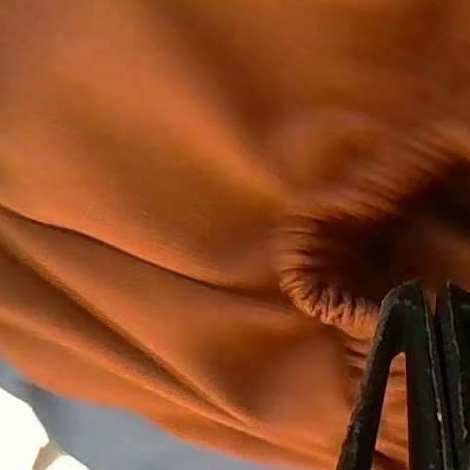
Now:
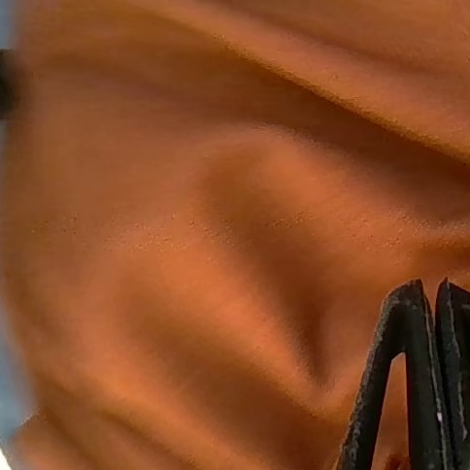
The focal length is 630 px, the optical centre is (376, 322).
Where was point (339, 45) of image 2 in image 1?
out of view
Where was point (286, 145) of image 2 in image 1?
out of view
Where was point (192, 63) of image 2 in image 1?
out of view
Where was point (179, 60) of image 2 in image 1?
out of view
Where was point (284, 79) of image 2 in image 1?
out of view
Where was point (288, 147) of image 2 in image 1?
out of view
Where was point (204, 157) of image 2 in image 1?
out of view
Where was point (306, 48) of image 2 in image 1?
out of view
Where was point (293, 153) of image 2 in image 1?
out of view
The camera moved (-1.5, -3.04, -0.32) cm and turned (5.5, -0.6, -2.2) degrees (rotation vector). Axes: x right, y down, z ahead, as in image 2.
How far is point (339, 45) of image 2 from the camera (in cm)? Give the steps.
Match in image 1: out of view, so can't triangulate
Depth by eye ≈ 13.1 cm
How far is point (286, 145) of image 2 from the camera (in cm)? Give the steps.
Match in image 1: out of view, so can't triangulate
Depth by eye ≈ 13.8 cm
